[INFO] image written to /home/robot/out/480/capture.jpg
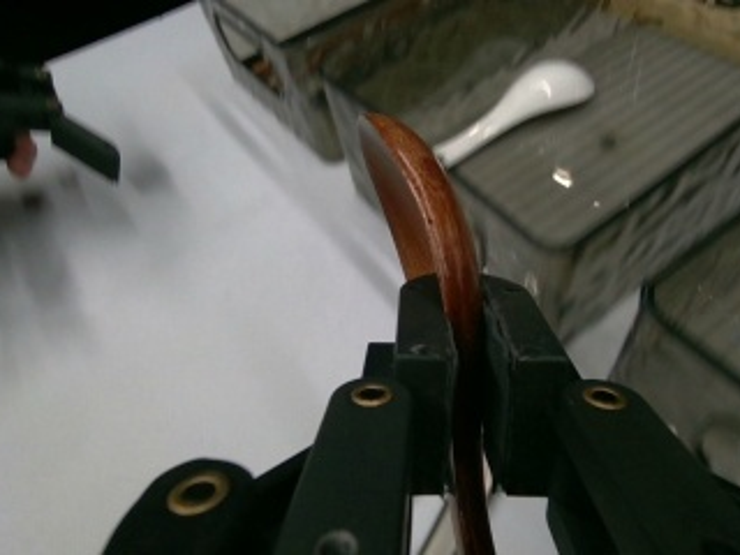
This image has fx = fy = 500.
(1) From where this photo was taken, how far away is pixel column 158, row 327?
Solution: 10.3in
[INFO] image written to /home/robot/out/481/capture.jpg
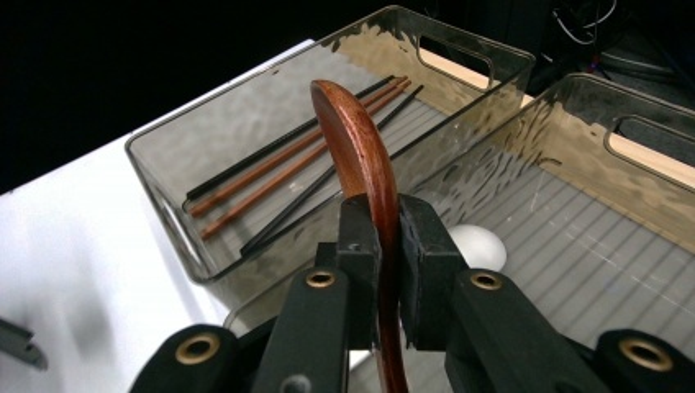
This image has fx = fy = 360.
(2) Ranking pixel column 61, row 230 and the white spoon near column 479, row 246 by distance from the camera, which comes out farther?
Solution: pixel column 61, row 230
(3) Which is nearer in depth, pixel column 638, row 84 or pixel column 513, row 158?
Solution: pixel column 513, row 158
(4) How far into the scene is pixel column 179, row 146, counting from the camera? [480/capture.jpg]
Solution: 14.0in
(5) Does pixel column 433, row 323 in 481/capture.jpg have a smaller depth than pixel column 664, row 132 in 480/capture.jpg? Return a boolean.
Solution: true
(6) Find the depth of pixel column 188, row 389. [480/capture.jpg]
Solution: 9.3in
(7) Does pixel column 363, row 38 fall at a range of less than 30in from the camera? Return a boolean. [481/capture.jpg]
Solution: true
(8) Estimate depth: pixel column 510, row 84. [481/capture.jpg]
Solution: 9.3in
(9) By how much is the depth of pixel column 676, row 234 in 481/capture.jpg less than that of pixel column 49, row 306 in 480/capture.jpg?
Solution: 2.5in
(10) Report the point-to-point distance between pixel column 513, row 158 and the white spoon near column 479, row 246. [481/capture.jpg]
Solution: 2.8in
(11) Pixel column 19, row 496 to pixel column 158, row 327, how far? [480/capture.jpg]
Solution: 3.5in
